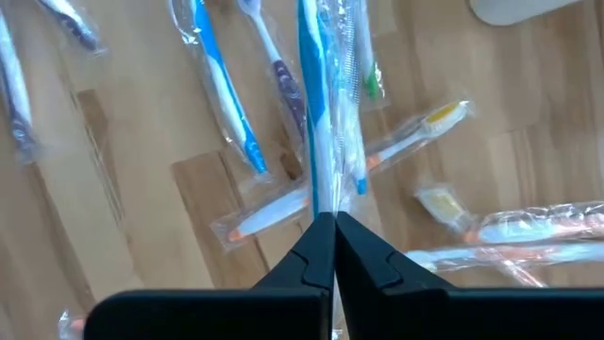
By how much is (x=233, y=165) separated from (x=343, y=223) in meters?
0.137

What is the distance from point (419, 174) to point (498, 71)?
8.9 cm

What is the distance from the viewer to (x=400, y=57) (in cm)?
20.7

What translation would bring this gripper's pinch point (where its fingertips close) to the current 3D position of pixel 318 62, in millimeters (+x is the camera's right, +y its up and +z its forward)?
(-7, 57, 1)

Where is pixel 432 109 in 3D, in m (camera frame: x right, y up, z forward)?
(0.086, 0.042, 0.211)

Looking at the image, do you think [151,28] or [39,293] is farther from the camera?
[39,293]

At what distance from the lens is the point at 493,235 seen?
22.0 centimetres

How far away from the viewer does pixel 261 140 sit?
0.210 m

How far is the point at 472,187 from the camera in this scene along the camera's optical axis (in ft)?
0.721

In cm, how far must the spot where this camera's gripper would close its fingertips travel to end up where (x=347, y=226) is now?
1.9

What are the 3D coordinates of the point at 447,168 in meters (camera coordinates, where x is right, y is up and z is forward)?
(0.099, 0.001, 0.218)

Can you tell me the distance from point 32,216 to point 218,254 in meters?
0.134

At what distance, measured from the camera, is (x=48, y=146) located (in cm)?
20.9

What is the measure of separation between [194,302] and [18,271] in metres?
0.277

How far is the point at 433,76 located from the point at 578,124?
0.111 metres

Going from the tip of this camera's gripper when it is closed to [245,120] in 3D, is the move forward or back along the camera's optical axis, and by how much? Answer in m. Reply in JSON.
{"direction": "forward", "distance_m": 0.096}

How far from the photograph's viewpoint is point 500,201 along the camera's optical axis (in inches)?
8.74

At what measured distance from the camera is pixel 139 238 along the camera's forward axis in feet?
0.718

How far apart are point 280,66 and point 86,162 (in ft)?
0.494

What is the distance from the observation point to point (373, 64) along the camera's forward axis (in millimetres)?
205

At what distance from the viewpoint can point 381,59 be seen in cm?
20.7

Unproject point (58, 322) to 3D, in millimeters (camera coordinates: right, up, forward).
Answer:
(-186, -114, 226)

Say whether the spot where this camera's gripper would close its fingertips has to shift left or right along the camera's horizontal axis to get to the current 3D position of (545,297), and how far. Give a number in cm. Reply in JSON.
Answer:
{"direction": "right", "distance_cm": 1.7}
